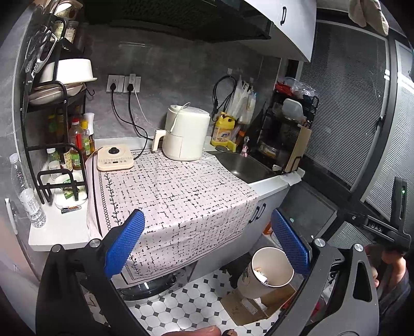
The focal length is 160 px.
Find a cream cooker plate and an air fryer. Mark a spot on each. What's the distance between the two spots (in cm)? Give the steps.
Cream cooker plate: at (115, 157), depth ≈ 63.0 cm
Air fryer: at (185, 134), depth ≈ 72.8 cm
Gap in the image plane ≈ 32.8 cm
Depth gap = 72.8 − 63.0 = 9.8 cm
Straight-line distance = √(gap in the image plane² + depth gap²) = √(32.8² + 9.8²) = 34.2 cm
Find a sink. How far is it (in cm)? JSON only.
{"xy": [245, 165], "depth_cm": 109.7}
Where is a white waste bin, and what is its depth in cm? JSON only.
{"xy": [269, 274], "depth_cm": 71.3}
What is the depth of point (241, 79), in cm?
99.5
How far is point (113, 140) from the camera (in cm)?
74.5
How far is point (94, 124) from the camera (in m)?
0.647
